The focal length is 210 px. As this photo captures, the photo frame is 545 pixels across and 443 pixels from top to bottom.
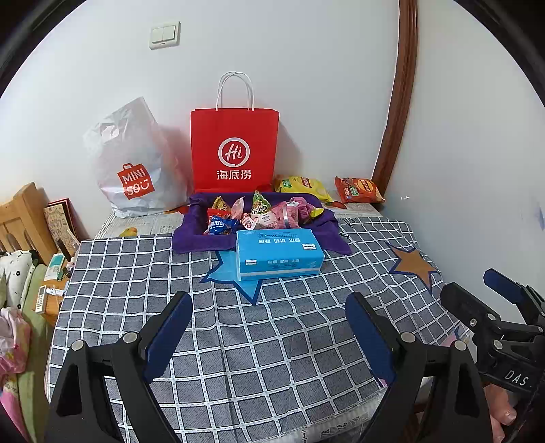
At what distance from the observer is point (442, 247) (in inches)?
19.40

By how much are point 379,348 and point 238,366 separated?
23.9cm

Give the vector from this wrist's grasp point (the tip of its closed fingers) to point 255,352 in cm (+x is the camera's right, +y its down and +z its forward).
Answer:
(-1.7, 12.8, 13.5)

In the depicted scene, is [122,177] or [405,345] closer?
[405,345]

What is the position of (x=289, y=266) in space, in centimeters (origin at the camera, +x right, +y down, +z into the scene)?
(3.9, 5.3, 37.4)

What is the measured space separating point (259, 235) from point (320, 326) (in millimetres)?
196

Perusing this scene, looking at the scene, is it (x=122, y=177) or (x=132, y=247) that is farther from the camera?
(x=122, y=177)

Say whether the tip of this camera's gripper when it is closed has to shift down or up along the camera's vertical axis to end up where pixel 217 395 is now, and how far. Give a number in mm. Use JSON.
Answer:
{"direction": "down", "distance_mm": 171}

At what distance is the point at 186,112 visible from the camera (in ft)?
1.616

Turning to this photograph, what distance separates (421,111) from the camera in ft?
1.579

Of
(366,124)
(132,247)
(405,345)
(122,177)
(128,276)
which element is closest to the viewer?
(405,345)

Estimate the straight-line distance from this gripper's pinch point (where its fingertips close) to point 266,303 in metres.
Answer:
0.226

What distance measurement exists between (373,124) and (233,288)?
28.64 inches

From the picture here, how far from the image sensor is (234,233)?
0.459m

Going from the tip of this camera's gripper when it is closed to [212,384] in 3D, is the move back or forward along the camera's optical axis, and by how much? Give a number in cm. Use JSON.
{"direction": "forward", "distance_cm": 9.0}

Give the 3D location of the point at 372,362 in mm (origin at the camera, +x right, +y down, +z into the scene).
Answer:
(45, 53, 70)

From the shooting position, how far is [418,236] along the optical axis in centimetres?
59.9

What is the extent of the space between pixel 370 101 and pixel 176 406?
3.048 ft

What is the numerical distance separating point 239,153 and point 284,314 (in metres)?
0.412

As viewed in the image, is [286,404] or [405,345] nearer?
[405,345]

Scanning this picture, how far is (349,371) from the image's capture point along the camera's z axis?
24.9 cm

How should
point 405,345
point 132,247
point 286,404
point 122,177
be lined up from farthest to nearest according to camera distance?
point 122,177, point 132,247, point 286,404, point 405,345

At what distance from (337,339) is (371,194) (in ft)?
1.919

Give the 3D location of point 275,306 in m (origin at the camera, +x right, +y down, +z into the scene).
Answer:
(0.012, 0.116, 0.335)

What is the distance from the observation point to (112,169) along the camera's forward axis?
0.409 metres

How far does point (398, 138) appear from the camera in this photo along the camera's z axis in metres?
0.613

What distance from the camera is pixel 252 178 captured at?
572 mm
